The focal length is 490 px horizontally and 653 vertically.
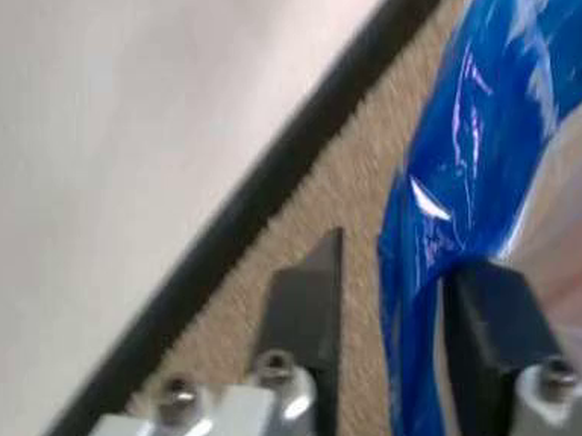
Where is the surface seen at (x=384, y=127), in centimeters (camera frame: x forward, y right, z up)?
(41.7, 8.0, 5.7)

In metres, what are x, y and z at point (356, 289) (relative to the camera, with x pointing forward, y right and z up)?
(0.388, 0.053, -0.044)

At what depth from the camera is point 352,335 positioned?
377 millimetres

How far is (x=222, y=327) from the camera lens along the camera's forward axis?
0.403 meters

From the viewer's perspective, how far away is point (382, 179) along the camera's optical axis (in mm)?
405

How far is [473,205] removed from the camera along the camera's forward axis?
11.8 cm

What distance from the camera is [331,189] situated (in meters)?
0.415

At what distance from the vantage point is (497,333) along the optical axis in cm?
9.6

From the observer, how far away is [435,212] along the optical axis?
11.8 centimetres

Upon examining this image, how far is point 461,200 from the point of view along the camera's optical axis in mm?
118

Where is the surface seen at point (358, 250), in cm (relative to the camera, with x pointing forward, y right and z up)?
(39.6, 5.5, -2.0)

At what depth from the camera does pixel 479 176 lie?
0.387 ft
